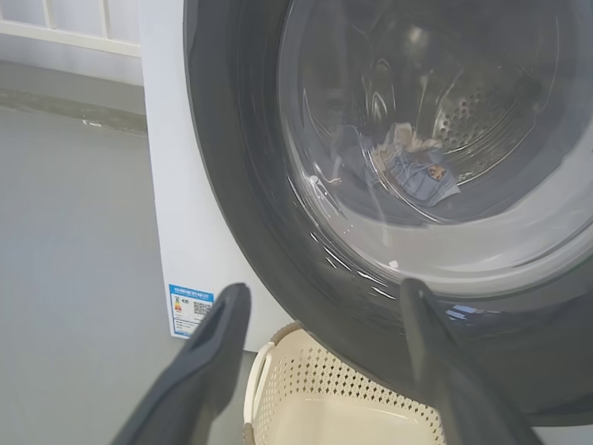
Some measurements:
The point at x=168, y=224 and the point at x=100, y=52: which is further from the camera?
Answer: point at x=100, y=52
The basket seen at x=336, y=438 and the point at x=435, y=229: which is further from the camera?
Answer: basket seen at x=336, y=438
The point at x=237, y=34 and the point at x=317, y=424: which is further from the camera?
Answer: point at x=317, y=424
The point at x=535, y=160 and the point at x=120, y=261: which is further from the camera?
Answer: point at x=120, y=261
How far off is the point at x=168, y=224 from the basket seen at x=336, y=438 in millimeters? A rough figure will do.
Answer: 364
